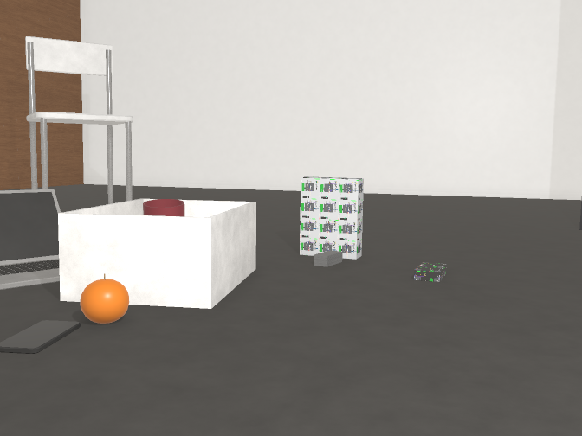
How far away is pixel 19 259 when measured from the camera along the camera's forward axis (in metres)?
1.50

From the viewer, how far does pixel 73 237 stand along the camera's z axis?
1.16m

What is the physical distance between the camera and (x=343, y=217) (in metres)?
1.68

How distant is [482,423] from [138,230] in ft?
2.35

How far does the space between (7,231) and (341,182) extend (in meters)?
0.87

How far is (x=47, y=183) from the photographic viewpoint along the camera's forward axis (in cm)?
276.2

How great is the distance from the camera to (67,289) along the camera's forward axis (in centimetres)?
116.8

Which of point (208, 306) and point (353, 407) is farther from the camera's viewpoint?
point (208, 306)

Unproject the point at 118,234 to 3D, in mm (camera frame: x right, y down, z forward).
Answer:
(-324, 32, 1141)

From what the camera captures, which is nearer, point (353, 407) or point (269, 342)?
point (353, 407)

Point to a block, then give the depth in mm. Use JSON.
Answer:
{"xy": [327, 258], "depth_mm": 1564}

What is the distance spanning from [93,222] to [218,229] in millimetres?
234

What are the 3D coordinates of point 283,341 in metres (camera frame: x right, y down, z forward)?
(-0.011, 0.191, 0.938)

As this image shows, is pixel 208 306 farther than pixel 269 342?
Yes

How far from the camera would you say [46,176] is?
9.043 ft

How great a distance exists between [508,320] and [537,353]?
18.1 centimetres

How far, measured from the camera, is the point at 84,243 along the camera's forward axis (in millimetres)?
1153

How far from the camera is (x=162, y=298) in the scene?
44.91 inches

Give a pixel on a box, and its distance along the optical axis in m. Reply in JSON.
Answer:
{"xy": [331, 215], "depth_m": 1.697}
